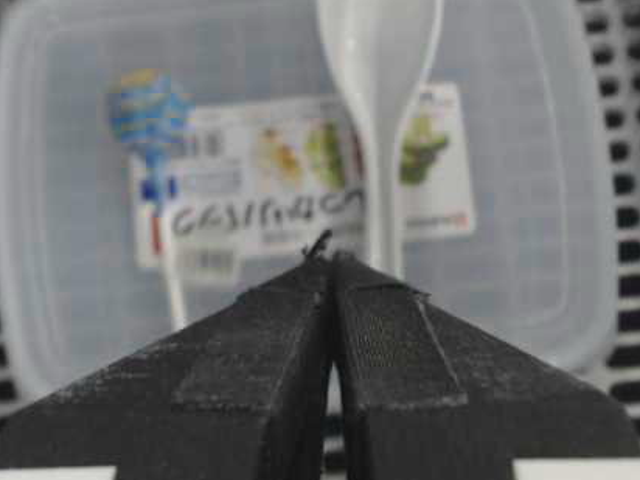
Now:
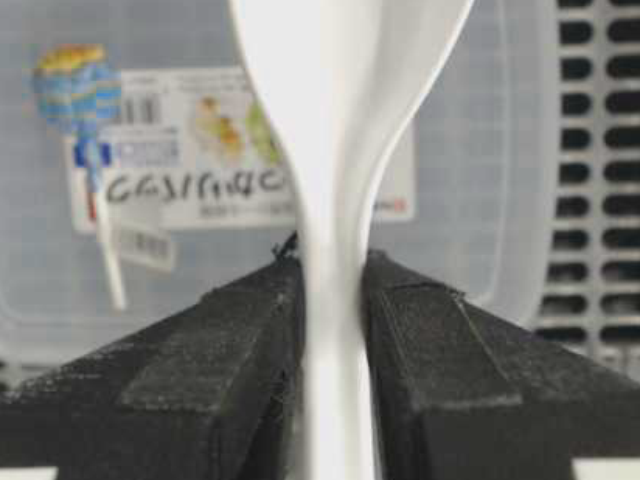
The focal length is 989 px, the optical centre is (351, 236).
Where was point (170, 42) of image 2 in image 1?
[230, 87]
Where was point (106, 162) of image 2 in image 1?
[171, 195]
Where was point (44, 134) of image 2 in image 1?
[113, 181]
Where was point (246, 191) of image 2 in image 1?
[307, 216]
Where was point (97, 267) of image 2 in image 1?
[161, 308]
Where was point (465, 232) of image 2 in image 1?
[530, 244]
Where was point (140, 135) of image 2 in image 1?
[204, 168]
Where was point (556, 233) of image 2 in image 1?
[624, 316]
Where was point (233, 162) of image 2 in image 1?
[294, 188]
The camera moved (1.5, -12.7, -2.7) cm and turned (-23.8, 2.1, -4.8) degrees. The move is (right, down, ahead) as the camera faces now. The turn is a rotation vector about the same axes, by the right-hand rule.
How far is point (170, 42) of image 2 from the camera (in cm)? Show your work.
In image 1: (230, 87)
Lens distortion: small
Corrected for the turn = (230, 87) rotated by (23.8, -2.1, 4.8) degrees = (203, -407)
Disparity in y = -407 - 42 = -449 px
Pixels from centre = -407 - 236 = -643 px
Depth = (focal length · move down - pixels from centre · move ahead) / disparity = (989 · (-12.7) - (-643) · (-2.7)) / (-449) = (-12560.3 - 1736.1) / (-449) = -14296.4 / (-449) = 31.8 cm
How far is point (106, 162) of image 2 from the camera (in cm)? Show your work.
In image 1: (171, 195)
Lens distortion: small
Corrected for the turn = (171, 195) rotated by (23.8, -2.1, 4.8) degrees = (133, -271)
Disparity in y = -271 - 162 = -433 px
Pixels from centre = -271 - 236 = -507 px
Depth = (focal length · move down - pixels from centre · move ahead) / disparity = (989 · (-12.7) - (-507) · (-2.7)) / (-433) = (-12560.3 - 1368.9) / (-433) = -13929.2 / (-433) = 32.2 cm
